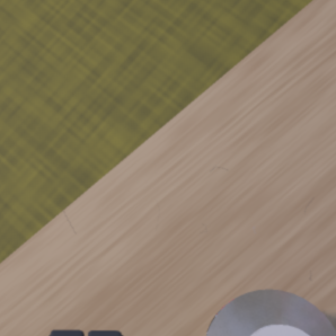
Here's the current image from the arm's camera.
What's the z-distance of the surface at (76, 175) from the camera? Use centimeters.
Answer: 38.3 cm
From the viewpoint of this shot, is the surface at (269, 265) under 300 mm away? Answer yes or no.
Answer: No
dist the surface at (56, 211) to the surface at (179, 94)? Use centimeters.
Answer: 11.2 cm
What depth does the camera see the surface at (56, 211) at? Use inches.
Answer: 14.9 in
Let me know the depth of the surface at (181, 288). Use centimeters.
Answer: 36.1 cm
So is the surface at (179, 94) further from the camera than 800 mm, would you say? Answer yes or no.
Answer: No
